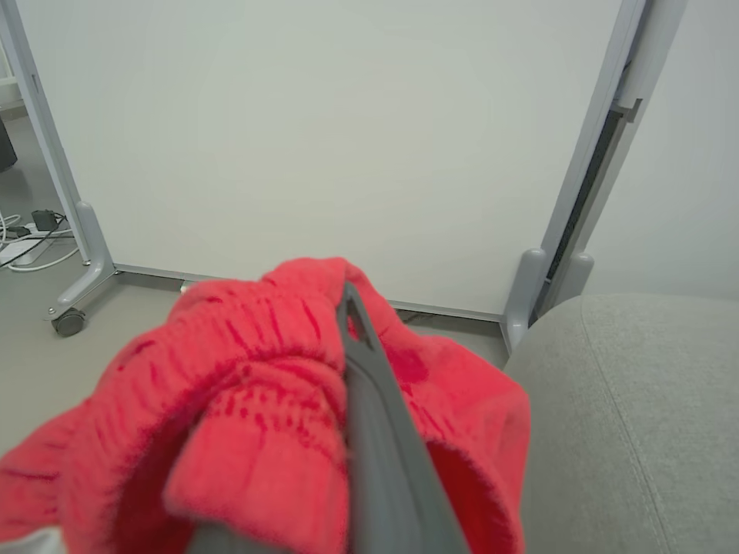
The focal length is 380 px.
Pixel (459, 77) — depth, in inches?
I'd estimate 22.1 inches.
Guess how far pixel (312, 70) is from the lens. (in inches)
It's 22.7 inches away.
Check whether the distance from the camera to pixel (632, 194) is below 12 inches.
No.
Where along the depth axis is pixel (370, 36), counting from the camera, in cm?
Pixel (370, 36) sits about 54.3 centimetres away.
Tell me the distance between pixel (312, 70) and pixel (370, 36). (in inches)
I'd say 3.9 inches.
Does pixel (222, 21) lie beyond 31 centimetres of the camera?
Yes.
